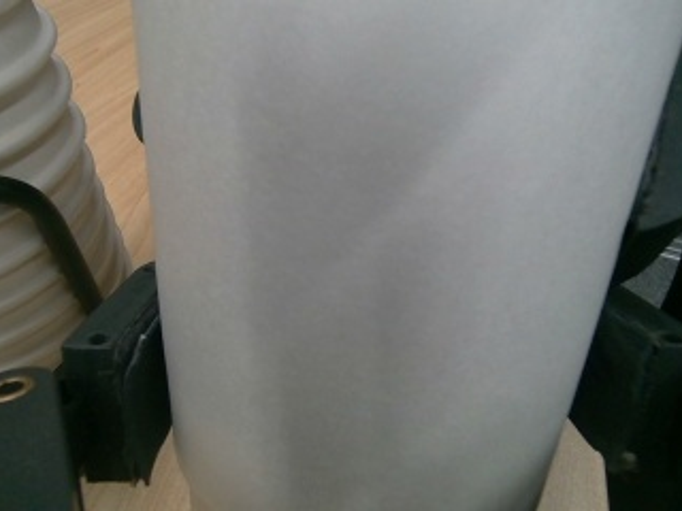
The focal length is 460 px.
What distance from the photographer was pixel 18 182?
96 mm

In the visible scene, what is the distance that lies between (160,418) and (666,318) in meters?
0.08

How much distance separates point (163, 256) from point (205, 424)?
0.03 meters

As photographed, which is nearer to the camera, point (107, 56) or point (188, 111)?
point (188, 111)

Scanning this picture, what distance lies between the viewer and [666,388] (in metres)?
0.07

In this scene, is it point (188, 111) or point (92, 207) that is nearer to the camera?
point (188, 111)

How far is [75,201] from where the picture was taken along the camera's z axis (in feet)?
0.40

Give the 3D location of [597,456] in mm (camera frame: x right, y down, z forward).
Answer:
(104, 82, 194)

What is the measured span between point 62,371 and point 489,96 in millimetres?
68

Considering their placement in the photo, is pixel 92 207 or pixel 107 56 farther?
pixel 107 56

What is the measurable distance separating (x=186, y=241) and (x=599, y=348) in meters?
0.07

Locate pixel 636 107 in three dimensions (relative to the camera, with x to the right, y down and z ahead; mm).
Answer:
(32, -16, 52)

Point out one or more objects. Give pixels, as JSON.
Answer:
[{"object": "black cable", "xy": [20, 203]}]

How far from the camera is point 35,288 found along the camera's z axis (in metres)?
0.12

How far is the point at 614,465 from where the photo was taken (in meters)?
0.07

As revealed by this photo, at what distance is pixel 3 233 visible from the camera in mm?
104

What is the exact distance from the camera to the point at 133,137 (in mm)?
312

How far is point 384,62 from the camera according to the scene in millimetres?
43
